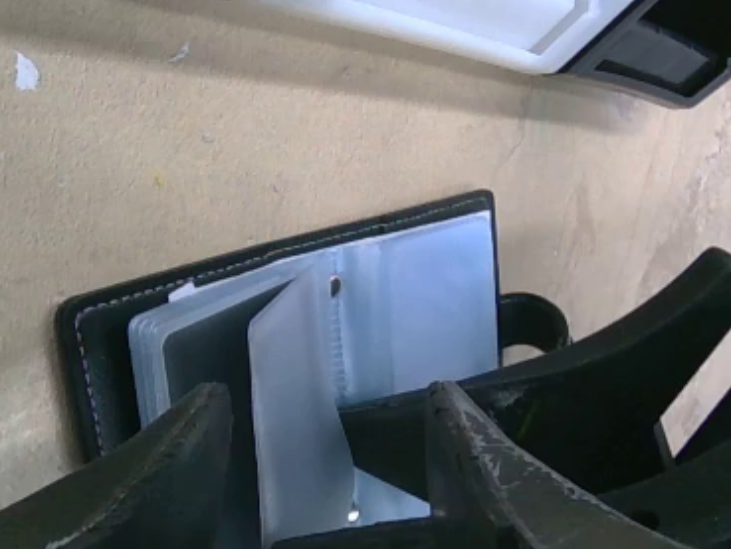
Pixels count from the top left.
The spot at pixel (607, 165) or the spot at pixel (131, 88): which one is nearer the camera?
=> The spot at pixel (131, 88)
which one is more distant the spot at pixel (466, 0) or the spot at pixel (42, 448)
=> The spot at pixel (466, 0)
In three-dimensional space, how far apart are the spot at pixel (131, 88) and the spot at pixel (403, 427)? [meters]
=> 0.111m
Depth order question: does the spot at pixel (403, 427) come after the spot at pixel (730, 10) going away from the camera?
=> Nope
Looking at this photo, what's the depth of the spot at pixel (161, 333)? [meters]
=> 0.170m
